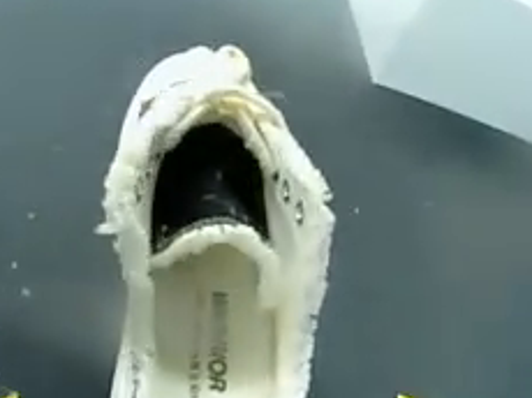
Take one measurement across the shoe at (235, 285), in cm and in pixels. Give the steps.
Real size ≈ 7.7 cm
Edges: (124, 274), (322, 294)
Apparent size = √((322 − 124)² + (294 − 274)²) = 199 px
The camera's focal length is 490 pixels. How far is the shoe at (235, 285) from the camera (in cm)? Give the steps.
Depth = focal length × real size / apparent size = 490 × 7.7 / 199 = 19.0 cm
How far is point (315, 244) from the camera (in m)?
0.187
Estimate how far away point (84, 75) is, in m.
0.329
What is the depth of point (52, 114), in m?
0.303
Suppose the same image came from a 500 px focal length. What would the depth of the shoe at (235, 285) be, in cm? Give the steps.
Depth = focal length × real size / apparent size = 500 × 7.7 / 199 = 19.3 cm
